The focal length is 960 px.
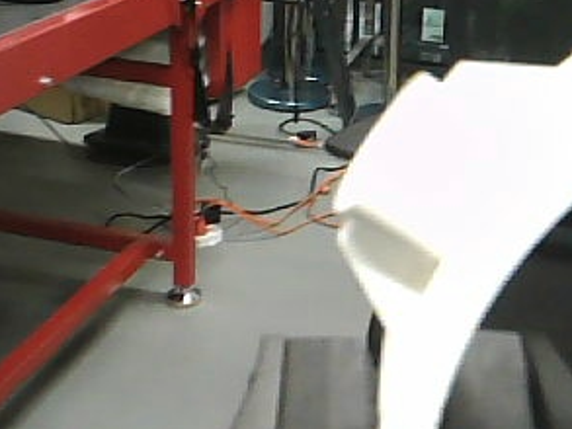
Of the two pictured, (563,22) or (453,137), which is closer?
(453,137)

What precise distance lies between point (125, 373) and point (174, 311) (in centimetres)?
23.8

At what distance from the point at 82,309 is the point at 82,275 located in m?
0.37

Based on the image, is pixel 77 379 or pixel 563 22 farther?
pixel 77 379

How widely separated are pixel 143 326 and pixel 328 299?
414 mm

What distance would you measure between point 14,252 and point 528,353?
8.098ft

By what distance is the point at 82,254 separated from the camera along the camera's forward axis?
246.1 cm

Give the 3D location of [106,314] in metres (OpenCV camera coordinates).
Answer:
(-0.389, 0.218, 2.208)

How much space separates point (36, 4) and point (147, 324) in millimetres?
781

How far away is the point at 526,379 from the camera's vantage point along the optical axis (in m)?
0.10

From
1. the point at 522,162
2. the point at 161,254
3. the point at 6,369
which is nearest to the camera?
the point at 522,162

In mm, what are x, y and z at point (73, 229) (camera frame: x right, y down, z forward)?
(-479, 30, 2286)

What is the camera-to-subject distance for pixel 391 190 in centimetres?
9.5

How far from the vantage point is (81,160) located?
9.688 ft

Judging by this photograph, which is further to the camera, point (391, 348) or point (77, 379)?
point (77, 379)

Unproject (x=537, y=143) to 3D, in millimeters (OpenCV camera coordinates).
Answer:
(24, -7, 89)

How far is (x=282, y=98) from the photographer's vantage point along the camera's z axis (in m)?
3.35

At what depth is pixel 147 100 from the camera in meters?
2.10

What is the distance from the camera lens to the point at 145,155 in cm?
293.0

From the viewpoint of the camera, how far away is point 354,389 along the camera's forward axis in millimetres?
97

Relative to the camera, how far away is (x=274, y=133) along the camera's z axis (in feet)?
10.31

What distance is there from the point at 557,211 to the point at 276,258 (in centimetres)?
234.6

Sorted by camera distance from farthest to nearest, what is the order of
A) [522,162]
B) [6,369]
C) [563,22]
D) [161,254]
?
[161,254]
[6,369]
[563,22]
[522,162]
